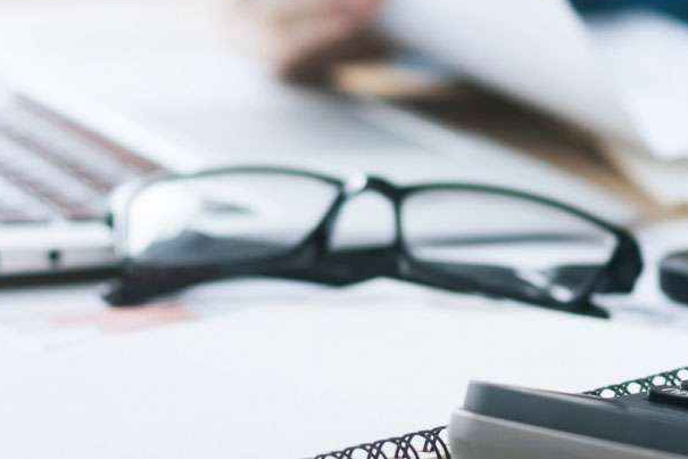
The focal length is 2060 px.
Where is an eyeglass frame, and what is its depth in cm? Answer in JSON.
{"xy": [324, 228], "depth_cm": 54.2}
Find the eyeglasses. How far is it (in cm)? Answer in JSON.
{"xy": [413, 246], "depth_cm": 57.3}
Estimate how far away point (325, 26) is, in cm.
88.1
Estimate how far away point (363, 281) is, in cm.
53.7
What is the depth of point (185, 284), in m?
0.531
